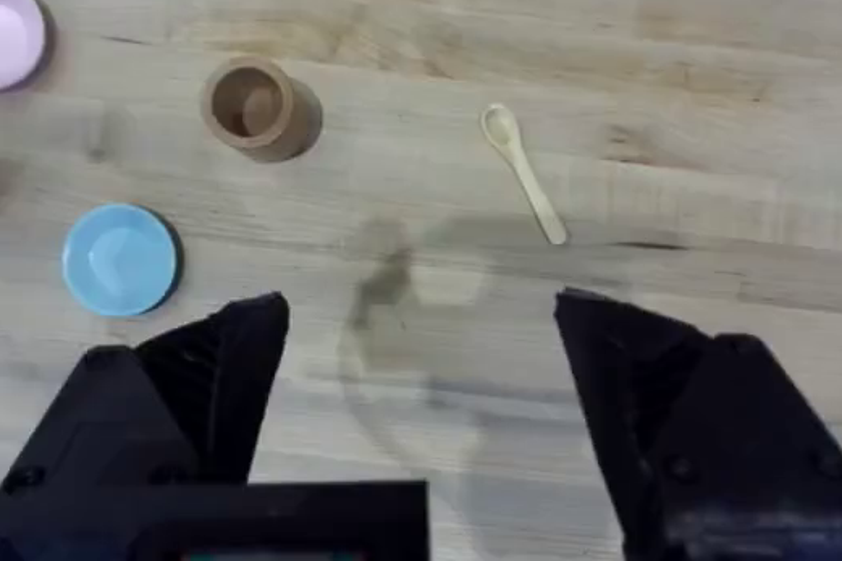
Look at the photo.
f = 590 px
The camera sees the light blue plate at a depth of 16.5 inches.
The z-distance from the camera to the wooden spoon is 16.7 inches.
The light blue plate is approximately 3.3 inches in width.
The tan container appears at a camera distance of 16.1 inches.
